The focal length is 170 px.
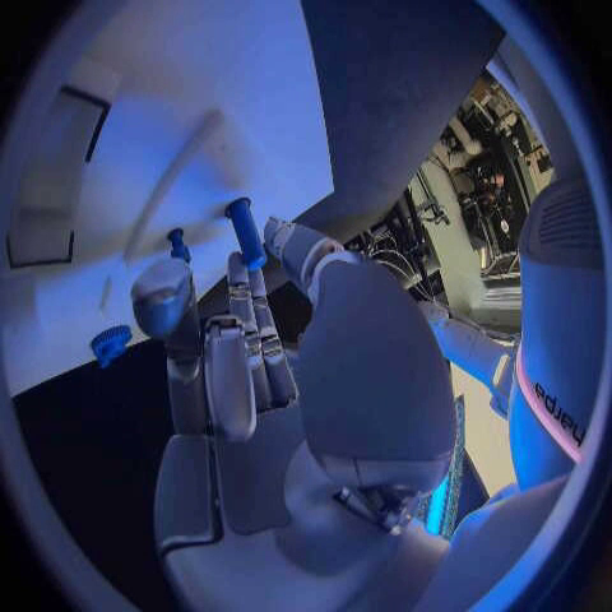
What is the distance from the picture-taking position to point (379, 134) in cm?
13.5

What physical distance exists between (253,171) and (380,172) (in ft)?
0.69

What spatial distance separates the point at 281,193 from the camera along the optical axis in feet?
0.49

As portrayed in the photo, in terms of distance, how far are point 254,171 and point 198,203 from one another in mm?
43

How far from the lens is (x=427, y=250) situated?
50.2 cm

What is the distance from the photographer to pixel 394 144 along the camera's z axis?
0.526 feet

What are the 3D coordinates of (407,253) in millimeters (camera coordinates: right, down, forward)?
(374, -146, 536)

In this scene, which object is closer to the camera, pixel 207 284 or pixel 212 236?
pixel 212 236

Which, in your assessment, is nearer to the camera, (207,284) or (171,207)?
(171,207)

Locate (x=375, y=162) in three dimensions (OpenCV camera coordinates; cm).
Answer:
(9.7, -15.0, 18.6)

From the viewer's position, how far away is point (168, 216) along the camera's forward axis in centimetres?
8.4

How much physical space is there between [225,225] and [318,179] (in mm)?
101

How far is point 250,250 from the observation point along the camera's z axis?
0.12m

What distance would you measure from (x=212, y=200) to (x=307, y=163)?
8.4 cm

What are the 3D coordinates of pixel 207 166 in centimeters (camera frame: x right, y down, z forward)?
(-5.5, -6.3, 7.8)

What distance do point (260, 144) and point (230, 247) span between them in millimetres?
110

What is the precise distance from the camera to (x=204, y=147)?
0.221 ft

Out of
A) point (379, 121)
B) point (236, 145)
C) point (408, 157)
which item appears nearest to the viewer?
point (236, 145)

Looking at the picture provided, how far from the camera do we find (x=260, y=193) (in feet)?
0.43

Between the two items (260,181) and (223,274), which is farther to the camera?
(223,274)

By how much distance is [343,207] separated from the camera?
0.28m

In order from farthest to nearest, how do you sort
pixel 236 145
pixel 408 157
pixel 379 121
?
pixel 408 157 > pixel 379 121 > pixel 236 145

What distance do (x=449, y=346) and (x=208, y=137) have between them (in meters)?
0.57
